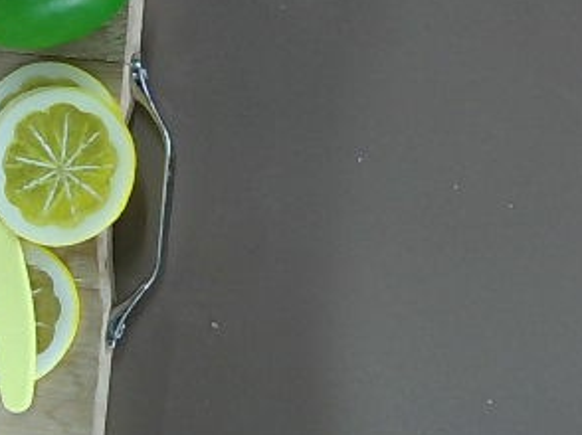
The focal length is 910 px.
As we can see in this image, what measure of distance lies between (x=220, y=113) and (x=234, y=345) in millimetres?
93

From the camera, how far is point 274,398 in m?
0.371

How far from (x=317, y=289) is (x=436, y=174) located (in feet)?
0.215

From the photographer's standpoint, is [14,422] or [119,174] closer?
[119,174]

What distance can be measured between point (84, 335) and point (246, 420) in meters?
0.073

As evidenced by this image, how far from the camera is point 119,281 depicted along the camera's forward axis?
1.218 ft

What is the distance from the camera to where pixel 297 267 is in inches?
14.45

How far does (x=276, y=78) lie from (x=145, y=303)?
106mm

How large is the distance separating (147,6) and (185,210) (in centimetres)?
8.4

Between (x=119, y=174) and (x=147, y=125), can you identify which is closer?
(x=119, y=174)

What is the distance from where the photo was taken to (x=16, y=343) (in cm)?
35.5

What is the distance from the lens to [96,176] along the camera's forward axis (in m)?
0.340

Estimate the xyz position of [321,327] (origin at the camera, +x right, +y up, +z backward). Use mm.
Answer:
(12, -44, -367)

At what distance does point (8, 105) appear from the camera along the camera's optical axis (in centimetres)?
34.5

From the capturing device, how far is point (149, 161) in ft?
1.209

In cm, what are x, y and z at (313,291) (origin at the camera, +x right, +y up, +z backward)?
(0.9, -3.0, -36.7)

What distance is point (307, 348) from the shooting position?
36.8 cm

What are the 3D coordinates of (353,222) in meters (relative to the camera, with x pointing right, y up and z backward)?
(0.025, -0.002, -0.364)

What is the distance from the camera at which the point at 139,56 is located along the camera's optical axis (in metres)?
0.361

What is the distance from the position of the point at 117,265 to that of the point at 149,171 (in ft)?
0.133
